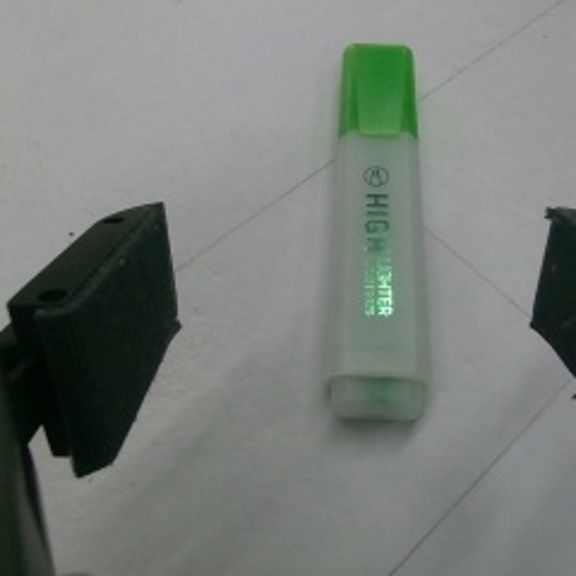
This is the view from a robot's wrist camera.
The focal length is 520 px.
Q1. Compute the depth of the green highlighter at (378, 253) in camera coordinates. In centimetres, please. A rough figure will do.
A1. 13

